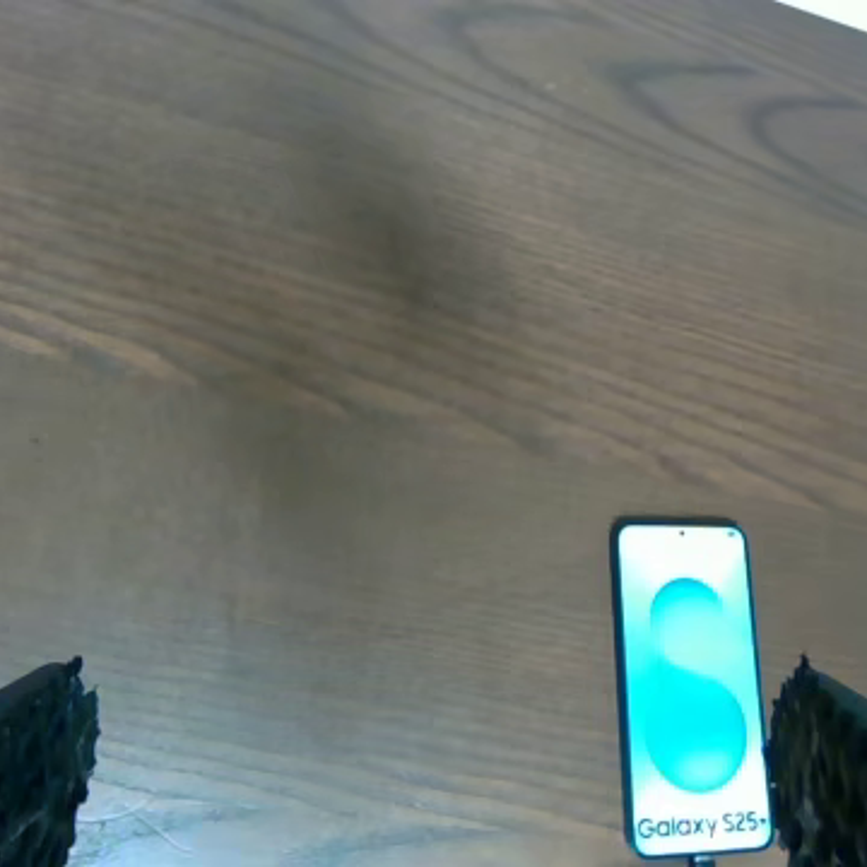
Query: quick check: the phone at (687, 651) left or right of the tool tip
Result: Right.
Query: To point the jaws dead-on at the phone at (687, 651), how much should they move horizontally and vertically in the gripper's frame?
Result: 124 millimeters to the right, 197 millimeters down.
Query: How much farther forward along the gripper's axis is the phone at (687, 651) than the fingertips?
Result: Roughly 232 millimeters.
